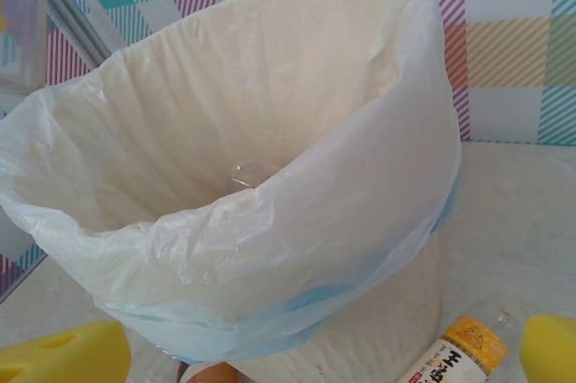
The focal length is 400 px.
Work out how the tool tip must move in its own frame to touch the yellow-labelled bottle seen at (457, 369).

right 10.7cm, down 18.6cm, forward 14.3cm

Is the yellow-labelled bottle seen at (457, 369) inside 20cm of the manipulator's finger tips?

no

